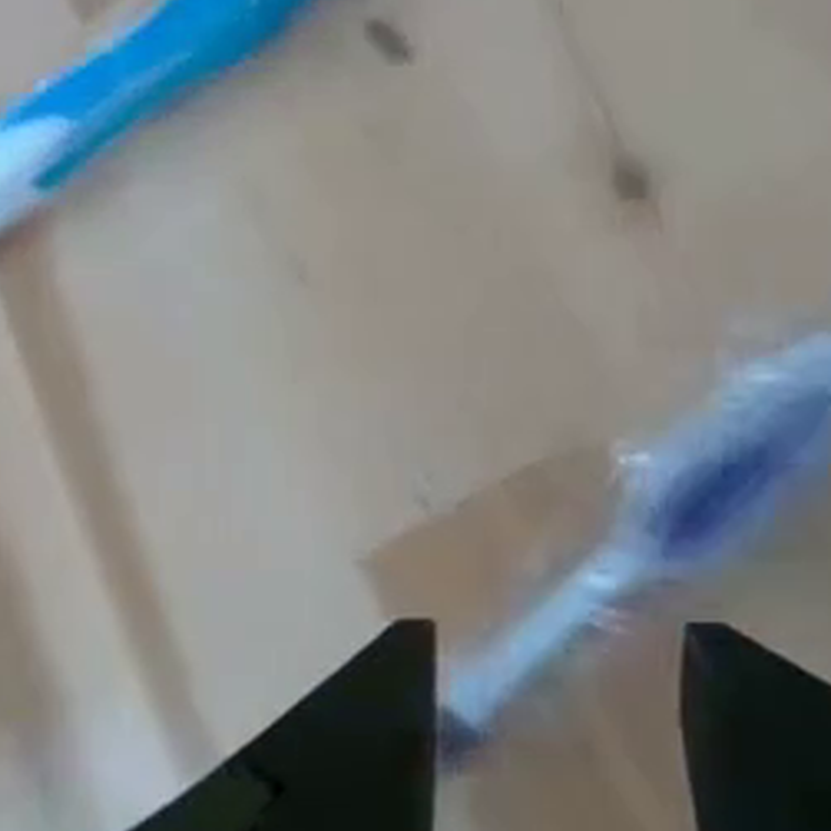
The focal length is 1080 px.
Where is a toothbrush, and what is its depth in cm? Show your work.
Position in the image: (233, 8)
Edges: (91, 54), (140, 121)
Apparent span = sqrt((140 - 91)^2 + (121 - 54)^2) = 83 px
Physical span ≈ 1.2 cm
Depth = focal length * physical span / apparent span = 1080 * 1.2 / 83 = 15.6 cm
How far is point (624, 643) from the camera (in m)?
0.130
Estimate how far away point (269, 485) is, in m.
0.153
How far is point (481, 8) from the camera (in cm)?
14.0
